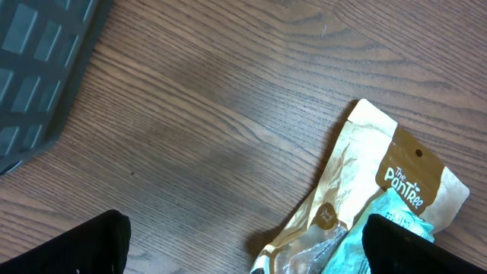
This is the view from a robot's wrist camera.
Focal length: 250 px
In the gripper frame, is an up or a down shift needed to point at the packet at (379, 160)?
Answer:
You'd move down.
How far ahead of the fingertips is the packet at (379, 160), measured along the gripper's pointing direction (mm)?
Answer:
Roughly 120 mm ahead of the tips.
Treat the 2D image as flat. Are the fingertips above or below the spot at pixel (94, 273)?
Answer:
In the 2D image, the fingertips are above the spot at pixel (94, 273).
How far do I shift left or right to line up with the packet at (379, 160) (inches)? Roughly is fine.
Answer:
5 in right.
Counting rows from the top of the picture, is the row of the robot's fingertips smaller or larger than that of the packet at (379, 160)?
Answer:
The row number is larger for the robot's fingertips.
